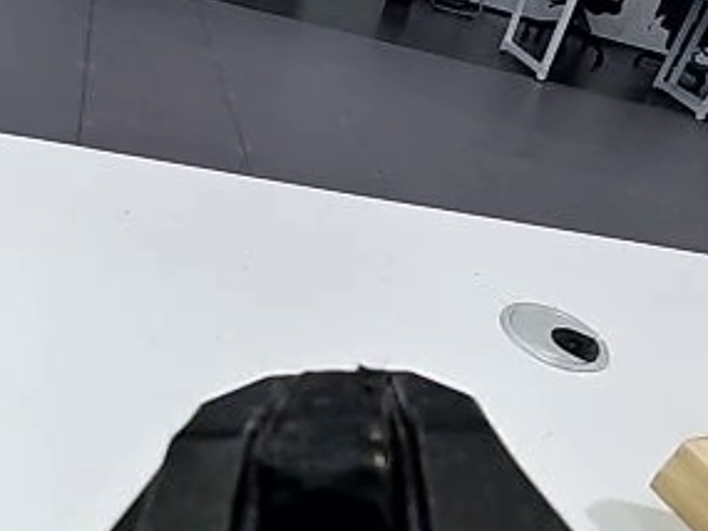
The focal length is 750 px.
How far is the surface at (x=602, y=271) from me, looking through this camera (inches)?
19.8
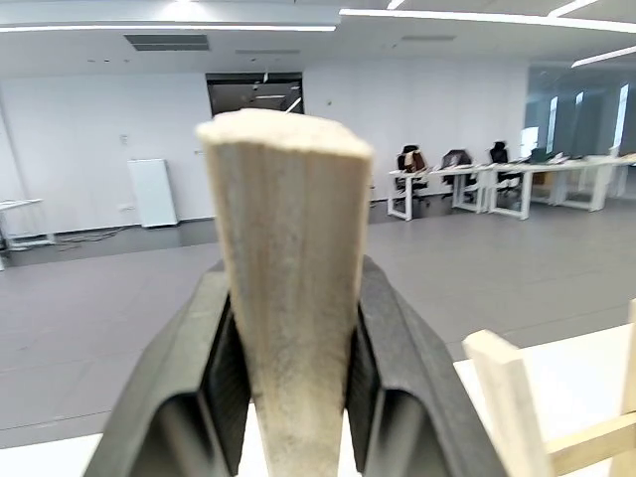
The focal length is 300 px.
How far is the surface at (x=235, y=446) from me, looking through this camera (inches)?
2.6
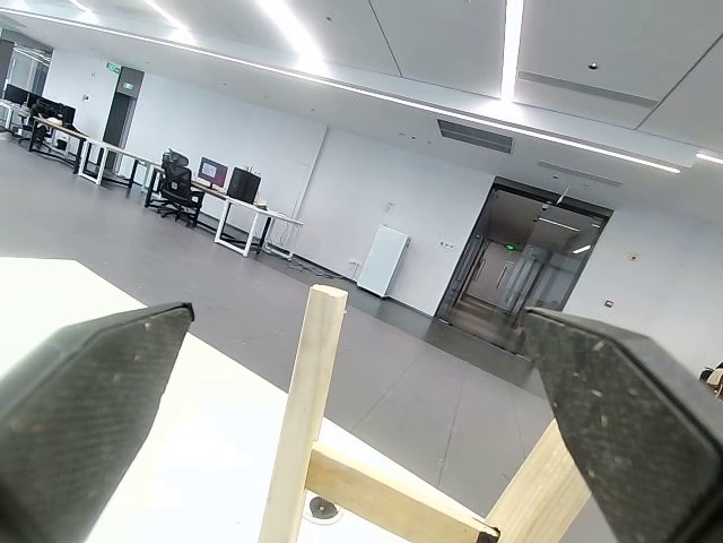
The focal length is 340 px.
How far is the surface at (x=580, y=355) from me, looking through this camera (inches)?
2.8
